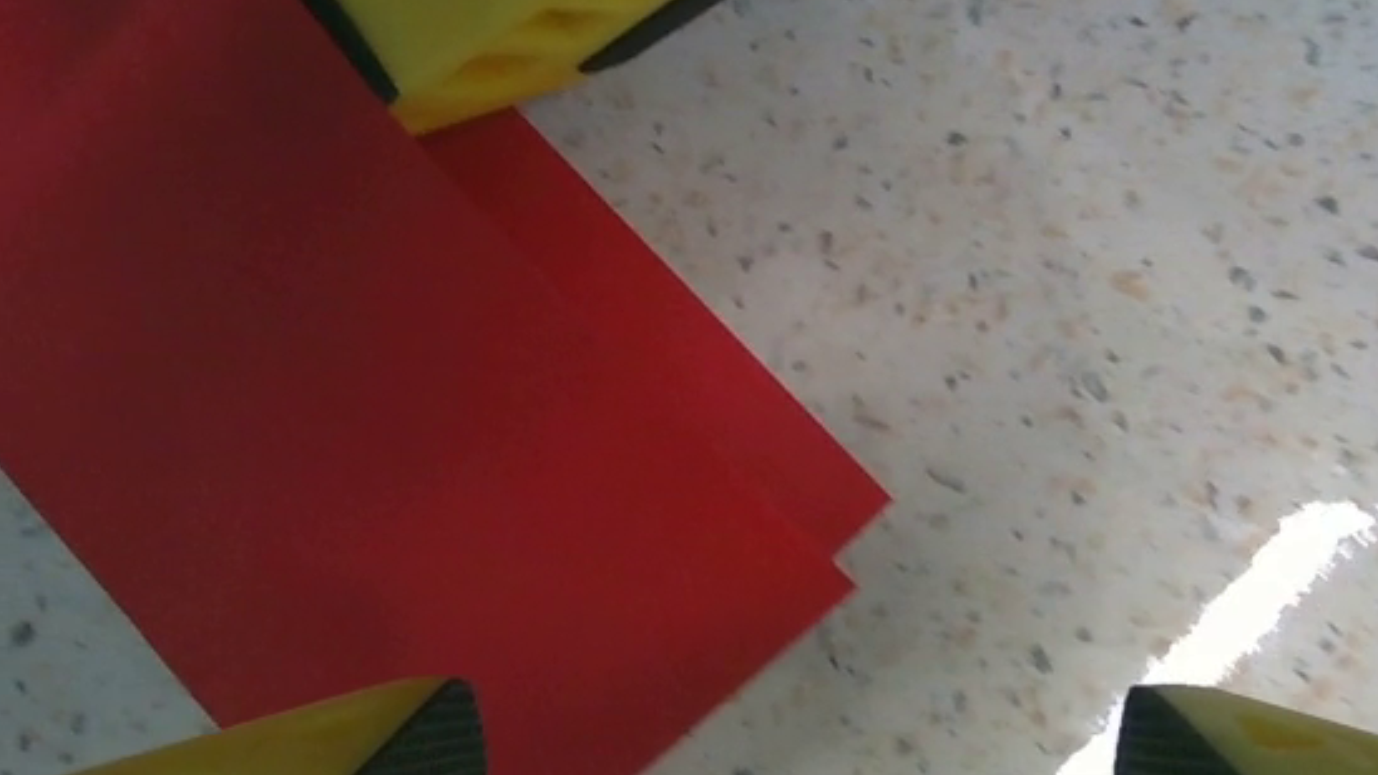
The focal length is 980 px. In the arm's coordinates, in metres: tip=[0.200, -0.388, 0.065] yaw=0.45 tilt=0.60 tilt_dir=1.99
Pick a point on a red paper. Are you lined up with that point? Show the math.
Red paper: at (328, 429)
Spot straight below the gripper: (793, 645)
Offset right in the image ≈ -0.062 m
Offset up in the image ≈ 0.031 m
Image right, in the arm's axes = (cos(yaw), sin(yaw)) = (cos(0.45), sin(0.45)) = (0.900, 0.435)
Image up, in the arm's axes = (-sin(yaw), cos(yaw)) = (-0.435, 0.900)
Move = offset right × image right + offset up × image up = -0.062 × (0.900, 0.435) + 0.031 × (-0.435, 0.900) = (-0.069, 0.001) m
Target = tip + move = (0.200, -0.388) + (-0.069, 0.001) = (0.131, -0.387) m
Distance to move = √((-0.069)² + 0.001²) = 0.069 m
Lined up (within 0.02 m)? 0.069 ≥ 0.02, so no
